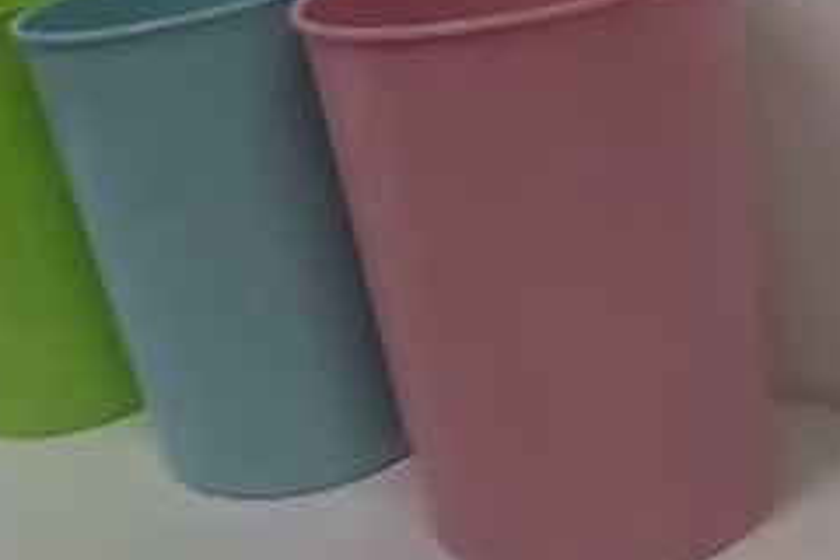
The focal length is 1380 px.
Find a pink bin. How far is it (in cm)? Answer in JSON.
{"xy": [554, 218], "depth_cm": 45.5}
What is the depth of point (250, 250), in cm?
57.0
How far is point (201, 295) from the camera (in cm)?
58.2
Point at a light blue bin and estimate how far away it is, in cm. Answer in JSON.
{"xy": [194, 141], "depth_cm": 54.8}
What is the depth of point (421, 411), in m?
0.527
